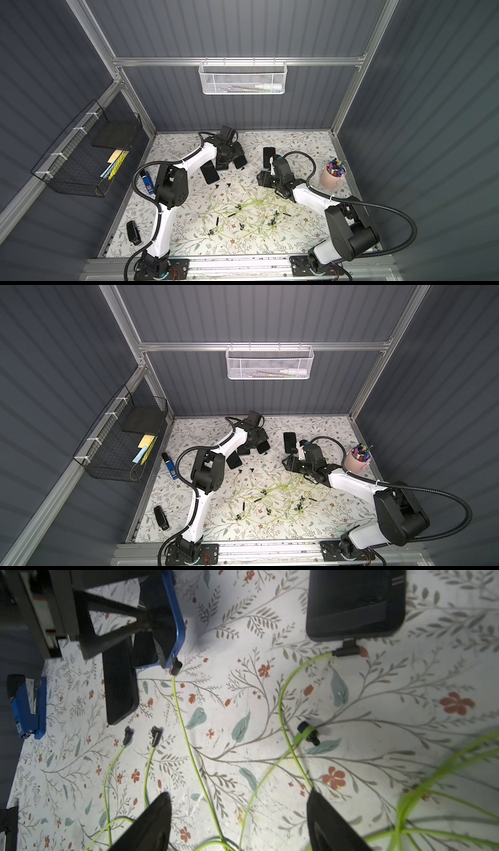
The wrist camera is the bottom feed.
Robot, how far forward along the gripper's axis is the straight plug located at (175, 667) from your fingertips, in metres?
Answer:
Approximately 0.112 metres
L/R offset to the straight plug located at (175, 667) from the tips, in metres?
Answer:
Left by 0.063 metres
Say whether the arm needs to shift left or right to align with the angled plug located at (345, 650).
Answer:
Right
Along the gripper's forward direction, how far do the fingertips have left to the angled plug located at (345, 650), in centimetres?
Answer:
Approximately 9.5 centimetres
